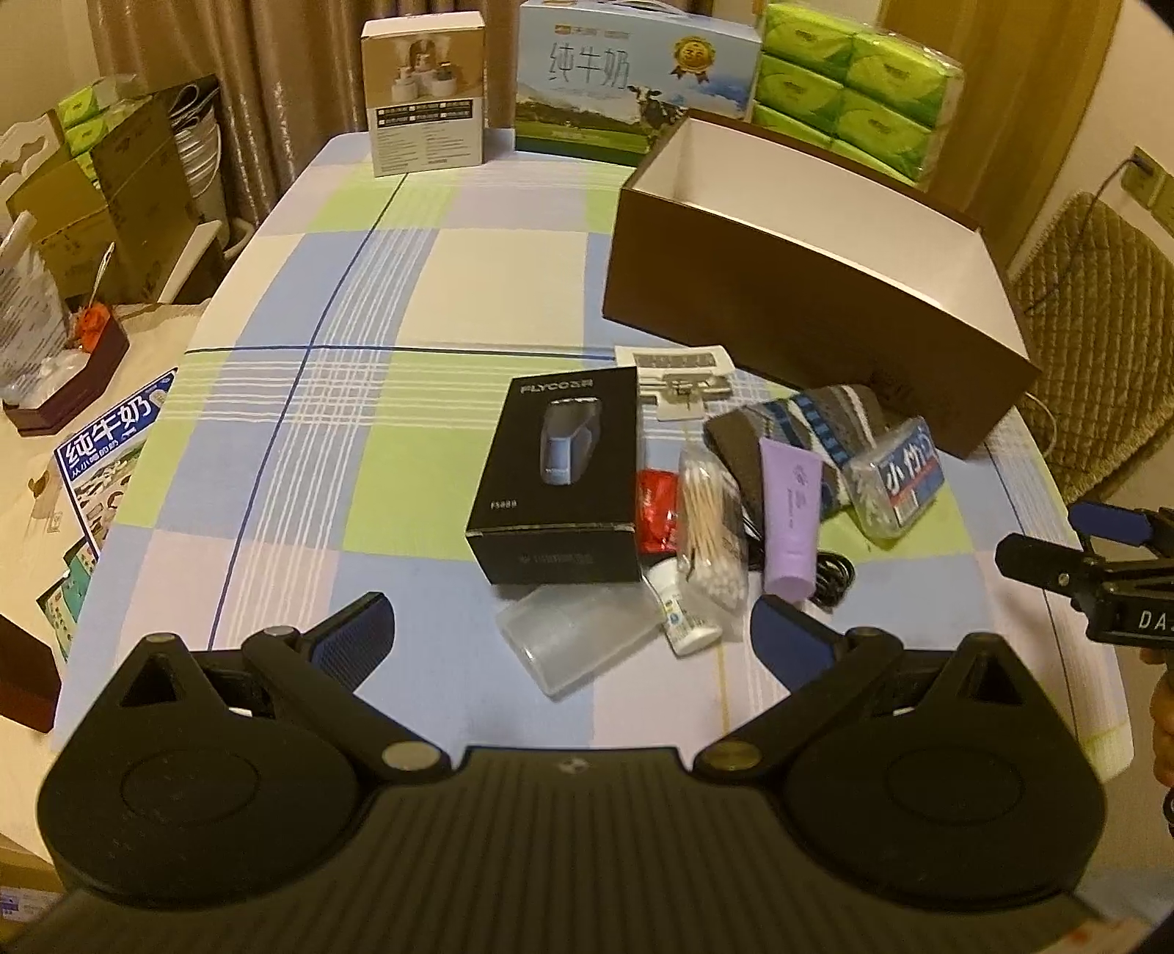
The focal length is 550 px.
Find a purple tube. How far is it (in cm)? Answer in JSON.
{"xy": [789, 507], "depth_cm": 29.4}
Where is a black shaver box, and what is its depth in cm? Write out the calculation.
Position in the image: (562, 478)
Endpoints: (481, 476), (635, 475)
Size in pixels = sqrt((635 - 481)^2 + (476 - 475)^2) = 154 px
Actual size ≈ 7.7 cm
Depth = focal length * actual size / size in pixels = 550 * 7.7 / 154 = 27.5 cm
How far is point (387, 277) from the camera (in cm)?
44.7
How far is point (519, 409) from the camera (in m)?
0.310
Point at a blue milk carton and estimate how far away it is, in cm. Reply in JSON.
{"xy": [632, 81], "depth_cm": 50.9}
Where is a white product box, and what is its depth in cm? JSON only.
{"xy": [426, 96], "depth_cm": 48.4}
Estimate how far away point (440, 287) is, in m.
0.443
